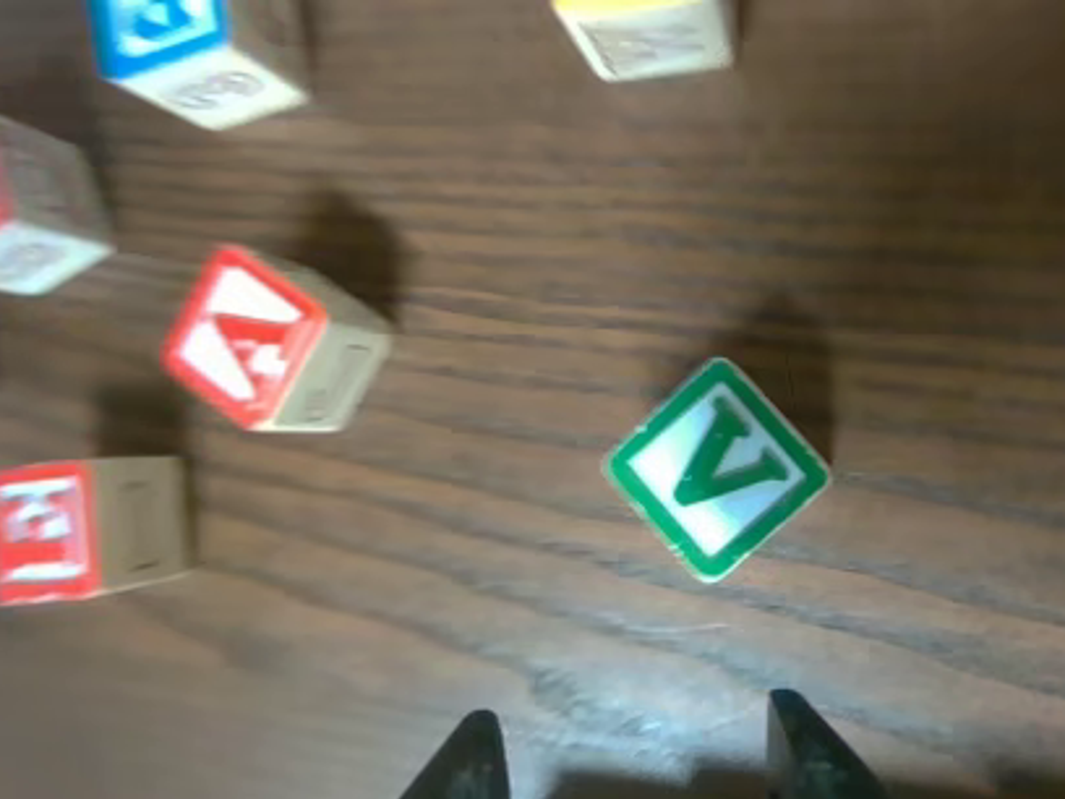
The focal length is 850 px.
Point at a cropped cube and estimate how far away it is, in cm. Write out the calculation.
Position in the image: (87, 518)
Opposite edges: (81, 460), (92, 596)
Apparent size = √((92 - 81)² + (596 - 460)²) = 136 px
Real size ≈ 3.0 cm
Distance from the camera = focal length × real size / apparent size = 850 × 3.0 / 136 = 18.8 cm
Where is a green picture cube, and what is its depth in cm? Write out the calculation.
Position in the image: (713, 468)
Opposite edges: (660, 408), (773, 531)
Apparent size = √((773 - 660)² + (531 - 408)²) = 167 px
Real size ≈ 2.9 cm
Distance from the camera = focal length × real size / apparent size = 850 × 2.9 / 167 = 14.8 cm
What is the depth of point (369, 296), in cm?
19.8
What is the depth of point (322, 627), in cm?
20.4
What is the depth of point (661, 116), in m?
0.180
